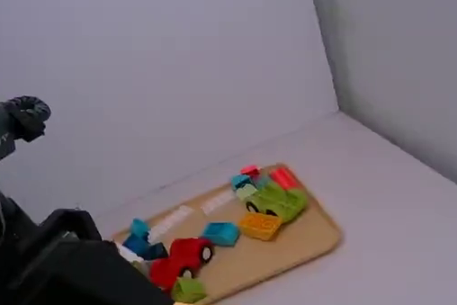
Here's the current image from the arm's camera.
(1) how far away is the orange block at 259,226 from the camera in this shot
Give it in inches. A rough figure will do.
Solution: 20
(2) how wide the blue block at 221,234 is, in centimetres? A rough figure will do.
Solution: 4
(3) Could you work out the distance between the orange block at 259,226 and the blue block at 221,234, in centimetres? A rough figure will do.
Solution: 6
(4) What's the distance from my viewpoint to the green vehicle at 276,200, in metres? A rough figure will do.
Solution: 0.54
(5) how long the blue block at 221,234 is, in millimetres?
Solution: 59
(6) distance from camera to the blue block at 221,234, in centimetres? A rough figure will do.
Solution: 53
